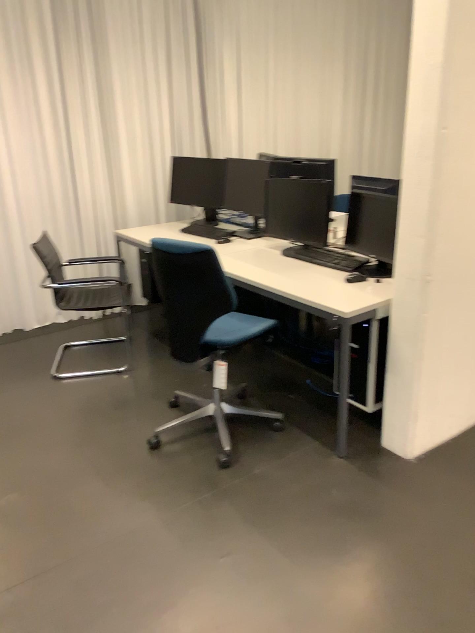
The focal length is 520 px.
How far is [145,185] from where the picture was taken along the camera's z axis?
4.36 meters

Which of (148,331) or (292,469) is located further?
(148,331)

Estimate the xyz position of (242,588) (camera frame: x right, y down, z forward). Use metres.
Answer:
(0.02, 0.94, 1.77)

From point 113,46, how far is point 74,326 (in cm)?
213

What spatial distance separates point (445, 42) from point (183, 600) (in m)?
2.12

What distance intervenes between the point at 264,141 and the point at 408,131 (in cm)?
283

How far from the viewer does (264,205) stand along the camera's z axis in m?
3.49

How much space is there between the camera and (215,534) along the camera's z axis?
2016 millimetres

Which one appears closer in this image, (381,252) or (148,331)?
(381,252)

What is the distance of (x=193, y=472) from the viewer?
238 centimetres

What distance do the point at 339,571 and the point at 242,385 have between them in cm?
121

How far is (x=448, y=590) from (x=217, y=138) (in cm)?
382

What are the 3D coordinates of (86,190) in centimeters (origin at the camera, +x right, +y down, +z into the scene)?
(-116, -92, 405)

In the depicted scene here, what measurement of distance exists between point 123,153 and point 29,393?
203 cm

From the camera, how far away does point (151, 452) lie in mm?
2523

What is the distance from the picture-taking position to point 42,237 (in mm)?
3199

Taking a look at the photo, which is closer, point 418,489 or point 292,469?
point 418,489

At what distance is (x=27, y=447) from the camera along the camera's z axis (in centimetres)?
261

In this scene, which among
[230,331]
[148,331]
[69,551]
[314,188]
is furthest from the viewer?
[148,331]

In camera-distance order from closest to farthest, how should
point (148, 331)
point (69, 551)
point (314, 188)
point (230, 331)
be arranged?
point (69, 551)
point (230, 331)
point (314, 188)
point (148, 331)

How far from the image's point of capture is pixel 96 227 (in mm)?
4168

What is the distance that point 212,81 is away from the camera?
439 cm

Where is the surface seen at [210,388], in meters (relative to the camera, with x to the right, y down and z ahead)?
(-0.15, 0.46, 3.07)
